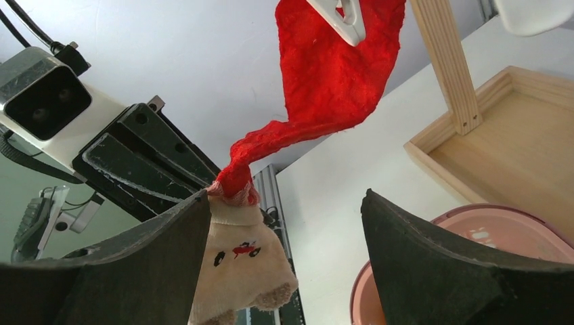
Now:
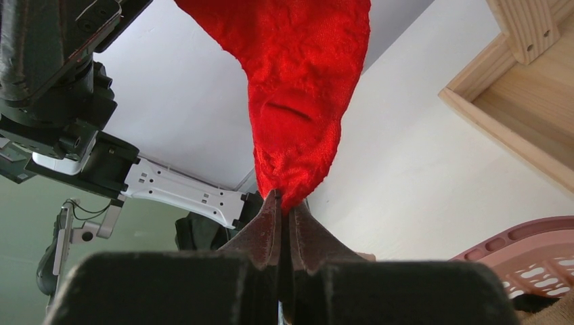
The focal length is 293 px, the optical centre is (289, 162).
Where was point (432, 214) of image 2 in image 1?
hidden
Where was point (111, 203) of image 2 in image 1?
[92, 199]
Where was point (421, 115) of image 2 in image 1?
[388, 161]
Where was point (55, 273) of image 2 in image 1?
[39, 248]
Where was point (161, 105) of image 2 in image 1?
hidden
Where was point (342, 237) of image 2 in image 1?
[314, 251]
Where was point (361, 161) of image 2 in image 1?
[337, 192]
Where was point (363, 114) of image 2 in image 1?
[341, 156]
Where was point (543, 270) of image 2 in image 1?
hidden
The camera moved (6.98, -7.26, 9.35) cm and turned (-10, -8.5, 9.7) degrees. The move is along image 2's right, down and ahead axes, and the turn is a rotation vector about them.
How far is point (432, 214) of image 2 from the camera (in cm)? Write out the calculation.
Same point in image 1: hidden, so can't triangulate
Depth ≈ 40.2 cm
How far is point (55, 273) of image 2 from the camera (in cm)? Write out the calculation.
Same point in image 1: (39, 248)
Lens distortion: small
Without the rotation = (39, 248) rotated by (10, 8.5, -9.7) degrees = (125, 221)
Parallax in x = 125 - 55 = 70 px
Pixels from centre = 125 - 289 = -164 px
Depth = (focal length · move right - pixels from centre · move ahead) / parallax = (293 · 6.98 - (-164) · 9.35) / 70 = (2045.14 - (-1533.4)) / 70 = 3578.54 / 70 = 51.1 cm
